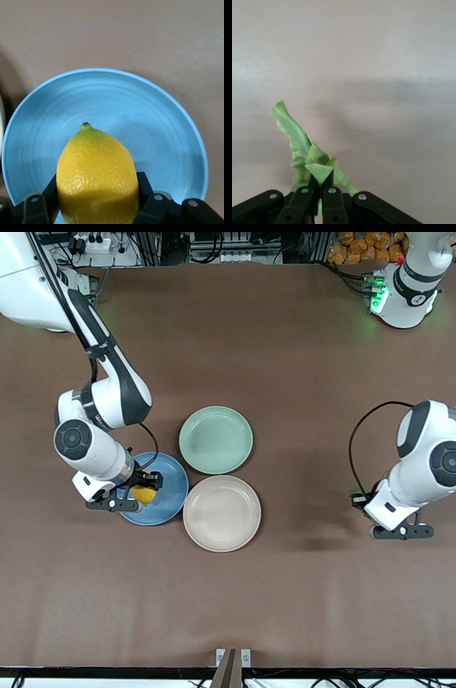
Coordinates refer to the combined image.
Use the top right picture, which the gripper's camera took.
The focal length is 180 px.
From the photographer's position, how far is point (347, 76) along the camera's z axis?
23.5cm

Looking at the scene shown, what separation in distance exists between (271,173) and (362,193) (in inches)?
6.81

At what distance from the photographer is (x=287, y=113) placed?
13.2cm

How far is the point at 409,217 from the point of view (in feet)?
0.313

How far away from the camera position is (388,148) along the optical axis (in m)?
0.258

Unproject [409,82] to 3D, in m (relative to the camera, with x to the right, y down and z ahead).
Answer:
(0.087, -0.040, 0.246)

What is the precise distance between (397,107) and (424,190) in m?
0.138

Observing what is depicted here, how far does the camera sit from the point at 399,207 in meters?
0.276

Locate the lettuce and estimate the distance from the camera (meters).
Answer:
(300, 142), 0.137 meters

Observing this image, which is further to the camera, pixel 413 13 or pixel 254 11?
pixel 413 13

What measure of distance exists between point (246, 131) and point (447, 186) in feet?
0.991

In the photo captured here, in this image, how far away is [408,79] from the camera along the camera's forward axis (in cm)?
24.5

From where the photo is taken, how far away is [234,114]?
0.224 meters

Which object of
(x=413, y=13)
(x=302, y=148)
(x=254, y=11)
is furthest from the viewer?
(x=413, y=13)

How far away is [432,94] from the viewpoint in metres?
0.252

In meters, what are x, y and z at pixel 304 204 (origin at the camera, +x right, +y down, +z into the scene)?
(-0.023, 0.053, 0.102)

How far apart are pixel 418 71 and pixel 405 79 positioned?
19mm

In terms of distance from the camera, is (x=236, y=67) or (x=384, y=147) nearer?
(x=236, y=67)
